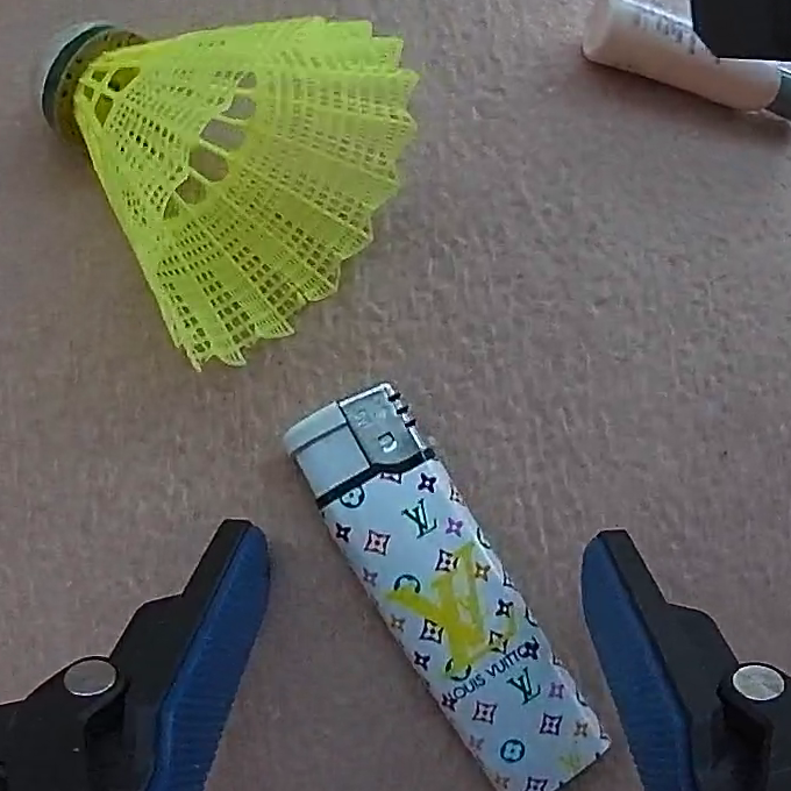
Measured side to side, is the white patterned lighter larger than 4.8 cm? (yes/no)
No

Find which of the yellow plastic shuttlecock and the white patterned lighter lies farther from the camera.
The yellow plastic shuttlecock

How much is the distance from the white patterned lighter @ (446,604) to the yellow plastic shuttlecock @ (236,162)?
9.5 cm

